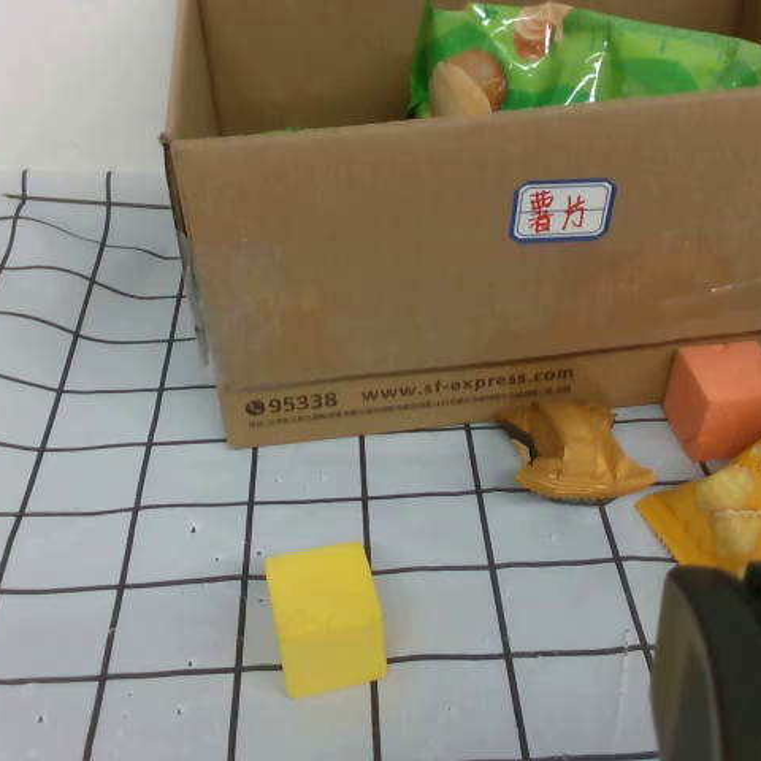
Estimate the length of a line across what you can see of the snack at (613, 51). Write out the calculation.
Actual size ≈ 16.0 cm
Endpoints: (415, 61), (758, 44)
Apparent size = √((758 - 415)² + (61 - 44)²) = 343 px
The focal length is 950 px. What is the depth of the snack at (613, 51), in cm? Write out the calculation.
Distance from the camera = focal length · actual size / apparent size = 950 · 16.0 / 343 = 44.3 cm
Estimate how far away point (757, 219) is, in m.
0.38
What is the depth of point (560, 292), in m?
0.39
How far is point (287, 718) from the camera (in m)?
0.33
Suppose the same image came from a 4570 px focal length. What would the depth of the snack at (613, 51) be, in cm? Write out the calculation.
Distance from the camera = focal length · actual size / apparent size = 4570 · 16.0 / 343 = 213.2 cm
